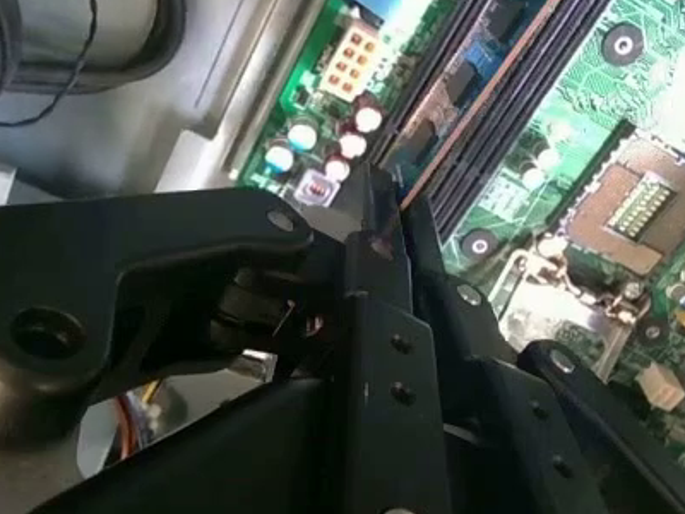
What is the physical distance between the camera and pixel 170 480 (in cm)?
6.7

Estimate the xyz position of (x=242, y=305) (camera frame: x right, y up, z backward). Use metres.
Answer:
(-0.016, -0.008, -0.110)

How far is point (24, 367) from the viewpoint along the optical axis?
0.065m

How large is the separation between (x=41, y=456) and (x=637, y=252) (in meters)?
0.201

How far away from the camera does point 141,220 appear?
9.3 cm

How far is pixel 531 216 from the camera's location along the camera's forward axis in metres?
0.218

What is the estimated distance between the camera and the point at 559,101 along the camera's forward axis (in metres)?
0.198

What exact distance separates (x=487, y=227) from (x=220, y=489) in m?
0.166

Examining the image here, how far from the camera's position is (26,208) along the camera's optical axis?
84 millimetres

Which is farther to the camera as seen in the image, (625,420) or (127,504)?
(625,420)

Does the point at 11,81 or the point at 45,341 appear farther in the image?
the point at 11,81

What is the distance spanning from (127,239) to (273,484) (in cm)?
3.7

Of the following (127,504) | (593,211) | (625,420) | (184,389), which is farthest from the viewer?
(184,389)

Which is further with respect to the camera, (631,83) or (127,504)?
(631,83)

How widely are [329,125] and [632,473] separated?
0.132 m

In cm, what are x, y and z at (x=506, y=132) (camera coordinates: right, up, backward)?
(4.9, 3.7, -19.8)

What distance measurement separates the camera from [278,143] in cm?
20.0

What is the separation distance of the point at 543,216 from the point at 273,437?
0.530 feet

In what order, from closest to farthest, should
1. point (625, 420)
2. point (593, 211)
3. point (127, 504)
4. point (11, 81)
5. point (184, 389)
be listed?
point (127, 504) → point (625, 420) → point (11, 81) → point (593, 211) → point (184, 389)

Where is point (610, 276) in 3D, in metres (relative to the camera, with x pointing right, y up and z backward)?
(0.091, -0.007, -0.228)

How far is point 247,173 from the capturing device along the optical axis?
0.212 m

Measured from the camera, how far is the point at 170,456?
70 millimetres
